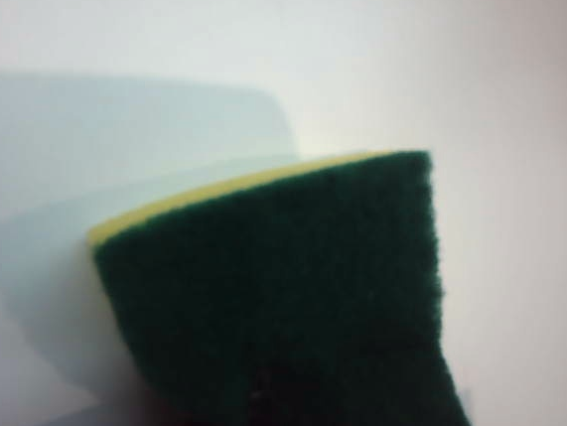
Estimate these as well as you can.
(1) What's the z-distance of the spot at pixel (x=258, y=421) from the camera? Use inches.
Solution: about 3.2 in
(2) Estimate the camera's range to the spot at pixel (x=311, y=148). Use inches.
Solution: about 4.5 in
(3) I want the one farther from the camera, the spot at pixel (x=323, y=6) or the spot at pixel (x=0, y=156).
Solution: the spot at pixel (x=323, y=6)
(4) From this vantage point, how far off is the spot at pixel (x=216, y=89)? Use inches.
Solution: about 4.1 in
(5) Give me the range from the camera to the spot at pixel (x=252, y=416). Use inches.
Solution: about 3.2 in
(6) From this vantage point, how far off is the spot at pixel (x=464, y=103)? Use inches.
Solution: about 5.3 in
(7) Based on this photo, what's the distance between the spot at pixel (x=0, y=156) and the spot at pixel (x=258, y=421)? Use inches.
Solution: about 2.7 in
